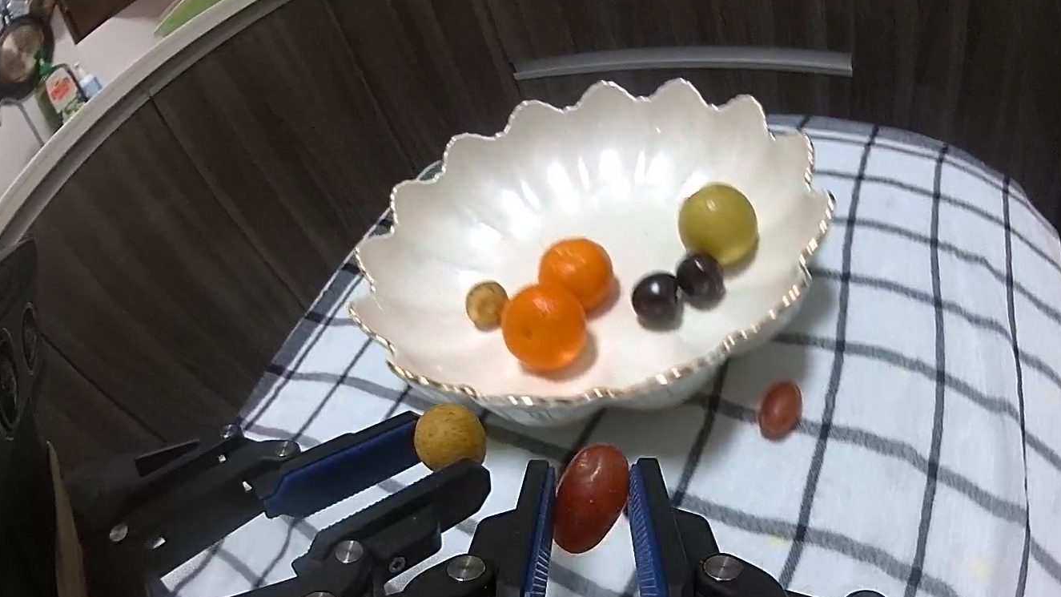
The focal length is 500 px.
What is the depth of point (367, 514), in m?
0.11
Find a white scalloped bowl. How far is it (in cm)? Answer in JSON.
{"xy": [608, 170], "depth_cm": 36.4}
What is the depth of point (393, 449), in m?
0.15
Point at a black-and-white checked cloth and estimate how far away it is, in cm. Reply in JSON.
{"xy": [950, 469], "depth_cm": 18.0}
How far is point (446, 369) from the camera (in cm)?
26.6
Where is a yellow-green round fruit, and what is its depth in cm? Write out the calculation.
Position in the image: (714, 220)
Edge pixels: (681, 205), (757, 239)
Size in pixels = √((757 − 681)² + (239 − 205)²) = 83 px
Real size ≈ 4.7 cm
Depth = focal length × real size ÷ size in pixels = 500 × 4.7 ÷ 83 = 28.3 cm
